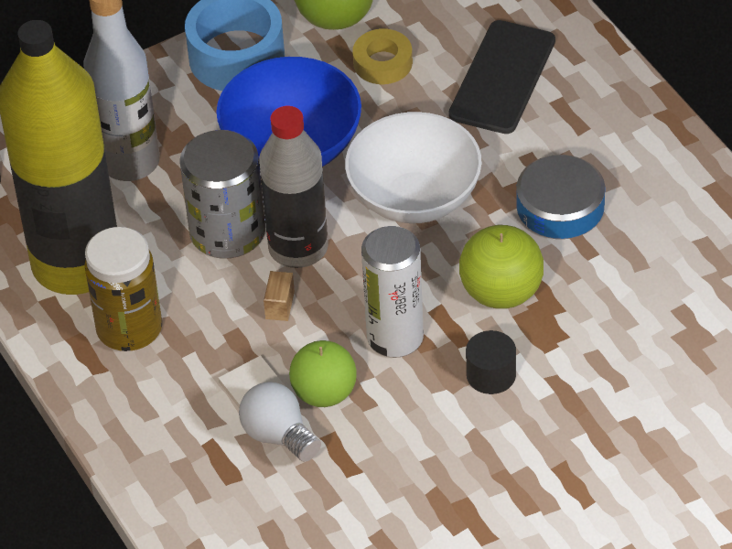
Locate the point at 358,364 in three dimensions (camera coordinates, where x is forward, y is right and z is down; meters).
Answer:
(2.684, -0.007, 0.084)

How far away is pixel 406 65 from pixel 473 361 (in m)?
0.404

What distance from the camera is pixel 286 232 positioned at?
107.22 inches

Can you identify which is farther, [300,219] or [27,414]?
[27,414]

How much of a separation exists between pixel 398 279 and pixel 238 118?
1.131 feet

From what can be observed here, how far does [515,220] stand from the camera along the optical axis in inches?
109.82

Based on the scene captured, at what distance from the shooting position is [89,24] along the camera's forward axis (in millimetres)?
4061

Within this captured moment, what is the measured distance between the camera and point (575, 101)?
288.7cm

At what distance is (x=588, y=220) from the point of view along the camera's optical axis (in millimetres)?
2758

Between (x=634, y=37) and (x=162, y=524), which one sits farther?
(x=634, y=37)

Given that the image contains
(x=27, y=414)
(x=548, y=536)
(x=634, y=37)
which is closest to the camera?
(x=548, y=536)

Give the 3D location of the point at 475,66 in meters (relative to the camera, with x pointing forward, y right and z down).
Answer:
(2.912, 0.110, -0.210)

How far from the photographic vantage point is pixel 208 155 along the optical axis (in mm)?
2711

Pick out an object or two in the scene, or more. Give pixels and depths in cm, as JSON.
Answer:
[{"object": "bottle", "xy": [122, 94], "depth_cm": 274.8}]

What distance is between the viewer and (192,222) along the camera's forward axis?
9.022ft

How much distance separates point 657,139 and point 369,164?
287 mm

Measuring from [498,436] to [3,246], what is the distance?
531mm

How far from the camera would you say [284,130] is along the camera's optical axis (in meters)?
2.634
